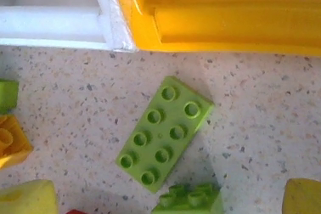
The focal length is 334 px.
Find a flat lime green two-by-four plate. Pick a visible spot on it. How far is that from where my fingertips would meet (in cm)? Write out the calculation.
Where the fingertips would meet: at (169, 196), depth: about 9.3 cm
Flat lime green two-by-four plate: at (165, 133), depth: about 19.1 cm
Ahead = object depth - fingertip depth = 19.1 - 9.3 = 9.8 cm
Right of the fingertips: about -0.1 cm
Down from the fingertips: about 0.0 cm
Total distance = sqrt(ahead^2 + right^2 + down^2) = sqrt(9.8^2 + (-0.1)^2 + 0.0^2) = 9.8 cm
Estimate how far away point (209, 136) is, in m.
0.19
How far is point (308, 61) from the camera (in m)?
0.18
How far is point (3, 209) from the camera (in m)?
0.07
